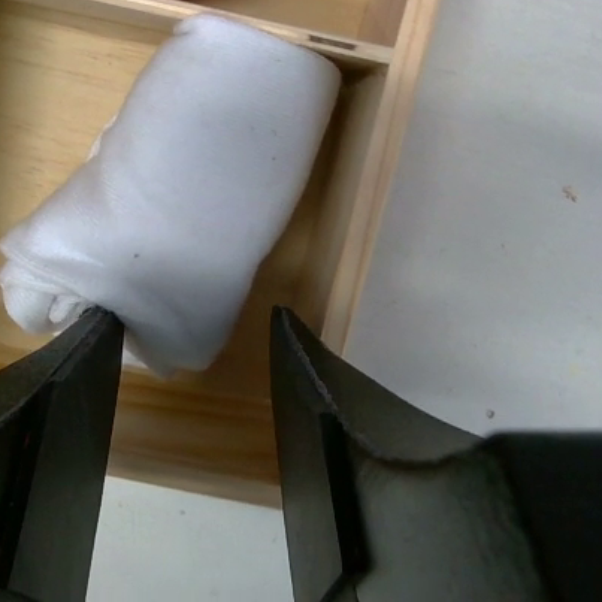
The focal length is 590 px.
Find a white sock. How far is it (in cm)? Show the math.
Position in the image: (160, 229)
Edges: (105, 306), (251, 27)
Span in the image = sqrt((251 - 105)^2 + (306 - 27)^2) = 315 px
Actual span: about 7.0 cm
Distance from the camera = focal length * actual span / span in the image = 590 * 7.0 / 315 = 13.1 cm
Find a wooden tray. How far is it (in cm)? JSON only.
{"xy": [15, 48], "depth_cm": 17.0}
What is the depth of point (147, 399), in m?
0.179
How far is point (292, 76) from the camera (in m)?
0.126
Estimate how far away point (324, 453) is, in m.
0.073
